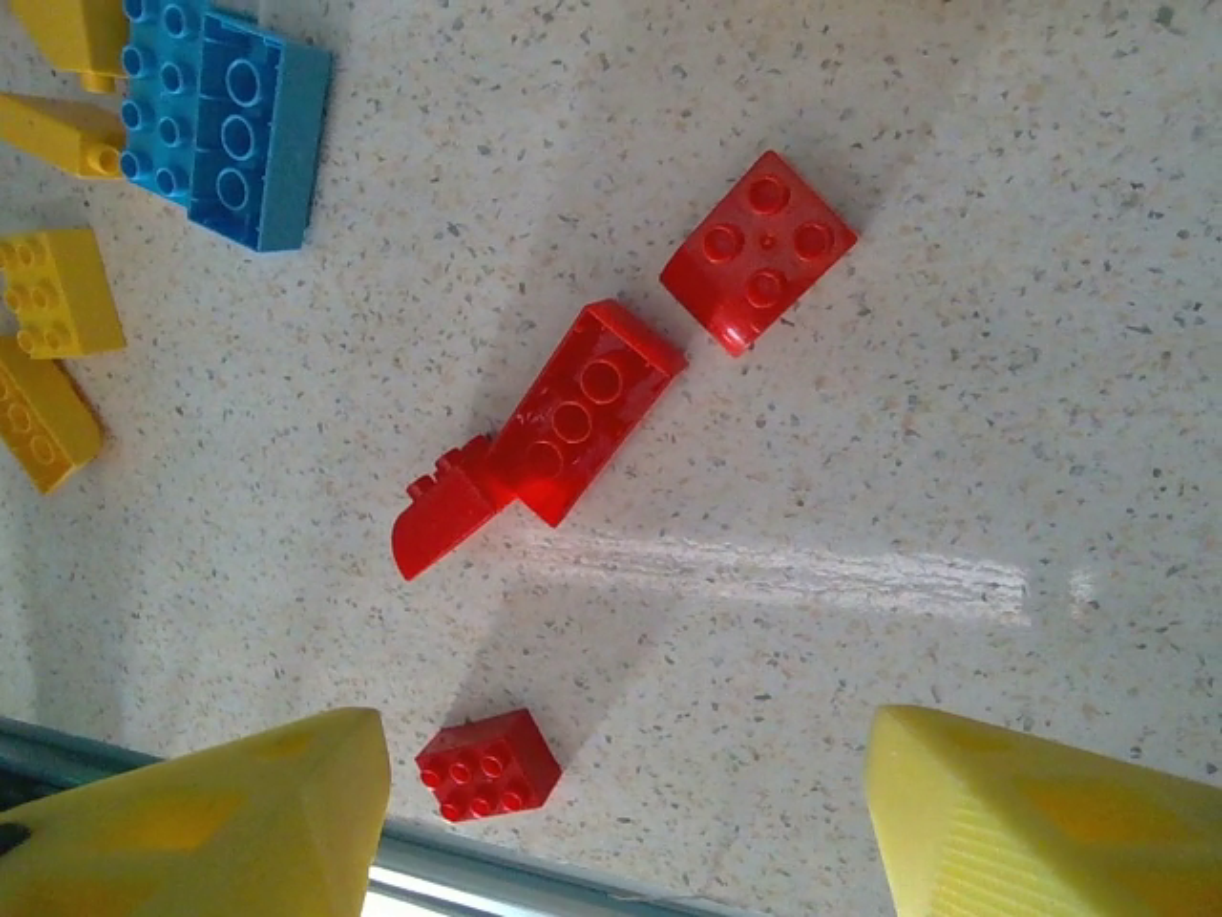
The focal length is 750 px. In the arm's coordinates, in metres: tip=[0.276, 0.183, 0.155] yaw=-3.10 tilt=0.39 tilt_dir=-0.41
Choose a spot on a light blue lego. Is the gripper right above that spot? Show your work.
Light blue lego: pixel (264, 85)
Going straight down, the gripper lands at: (791, 448)
Error right in the image: about -0.157 m
Error up in the image: about 0.108 m
Image right, in the arm's axes = (cos(yaw), sin(yaw)) = (cos(-3.10), sin(-3.10)) = (-0.999, -0.042)
Image up, in the arm's axes = (-sin(yaw), cos(yaw)) = (0.042, -0.999)
Move = error right * image right + error up * image up = -0.157 * (-0.999, -0.042) + 0.108 * (0.042, -0.999) = (0.161, -0.101) m
New position = tip + move = (0.276, 0.183) + (0.161, -0.101) = (0.437, 0.082) m
Length of the move = sqrt(0.161^2 + (-0.101)^2) = 0.190 m
Lined up (within 0.02 m)? 0.190 >= 0.02, so no
